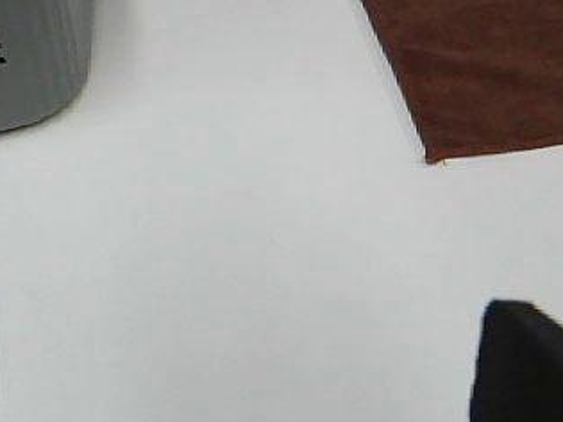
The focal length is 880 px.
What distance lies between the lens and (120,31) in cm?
51.5

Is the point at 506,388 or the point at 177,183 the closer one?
the point at 506,388

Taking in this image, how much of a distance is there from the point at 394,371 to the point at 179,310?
0.100 metres

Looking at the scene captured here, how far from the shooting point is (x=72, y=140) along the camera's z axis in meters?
0.468

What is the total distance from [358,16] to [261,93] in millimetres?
85

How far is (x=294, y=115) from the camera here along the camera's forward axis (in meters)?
0.480

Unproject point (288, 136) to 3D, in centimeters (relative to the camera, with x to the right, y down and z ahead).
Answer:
(0.4, -4.0, 47.1)

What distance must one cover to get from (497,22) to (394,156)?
0.404 ft

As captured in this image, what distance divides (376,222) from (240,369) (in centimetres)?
10.2

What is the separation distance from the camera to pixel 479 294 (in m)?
0.419

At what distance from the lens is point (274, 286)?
0.418 meters

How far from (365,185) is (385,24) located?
121 mm

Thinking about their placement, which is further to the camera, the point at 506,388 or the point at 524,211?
the point at 524,211

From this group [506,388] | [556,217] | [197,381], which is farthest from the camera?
[556,217]

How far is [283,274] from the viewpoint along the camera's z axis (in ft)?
1.387

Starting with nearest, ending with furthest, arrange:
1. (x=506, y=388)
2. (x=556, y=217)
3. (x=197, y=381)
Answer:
(x=506, y=388), (x=197, y=381), (x=556, y=217)

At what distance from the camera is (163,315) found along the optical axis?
408 mm

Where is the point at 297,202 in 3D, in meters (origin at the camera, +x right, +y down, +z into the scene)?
(0.008, -0.004, 0.447)

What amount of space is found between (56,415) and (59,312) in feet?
0.161

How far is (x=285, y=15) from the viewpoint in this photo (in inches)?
20.68

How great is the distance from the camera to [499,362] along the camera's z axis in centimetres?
11.5

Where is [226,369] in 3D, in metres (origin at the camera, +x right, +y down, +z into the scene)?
(-0.025, 0.069, 0.394)
